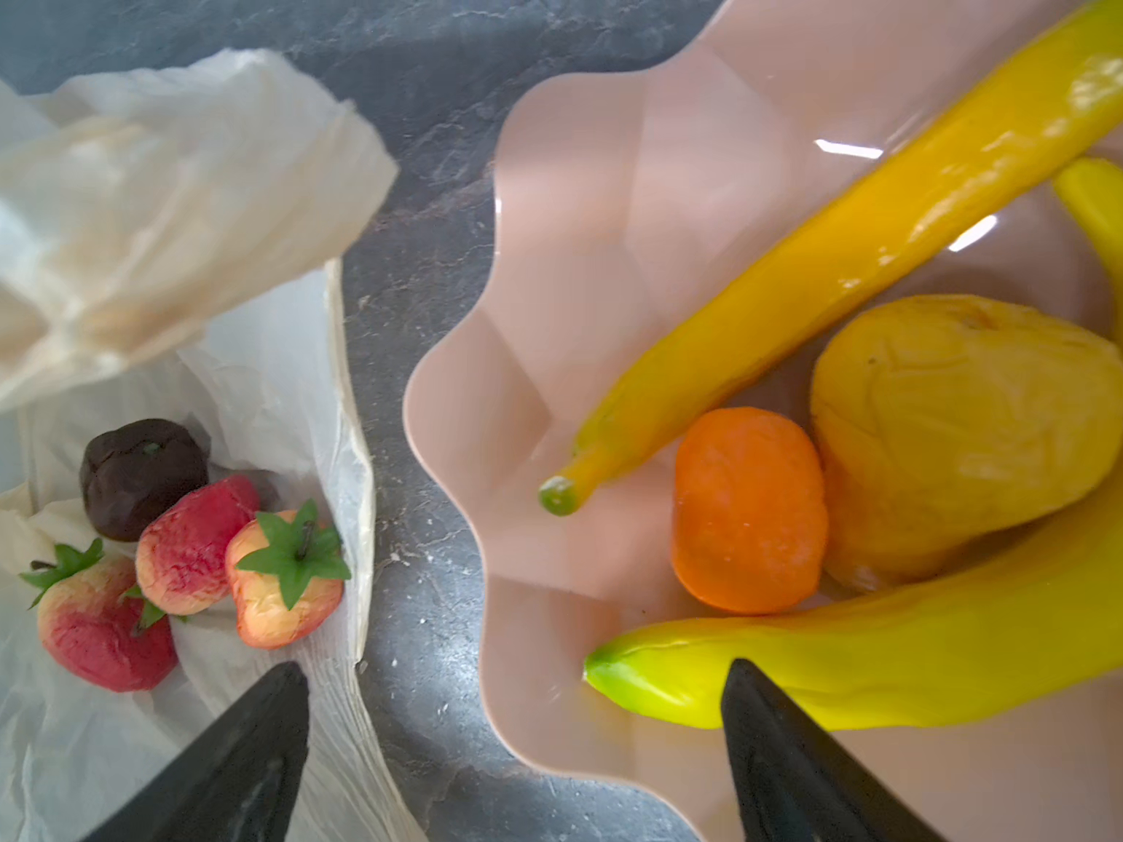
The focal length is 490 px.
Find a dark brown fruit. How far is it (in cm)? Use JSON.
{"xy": [141, 473], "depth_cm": 26.0}
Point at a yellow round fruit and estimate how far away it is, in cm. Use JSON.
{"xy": [970, 431], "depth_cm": 11.3}
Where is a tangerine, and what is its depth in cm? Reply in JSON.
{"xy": [745, 510], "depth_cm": 13.9}
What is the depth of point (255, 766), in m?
0.077
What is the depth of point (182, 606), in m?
0.254
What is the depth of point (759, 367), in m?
0.159
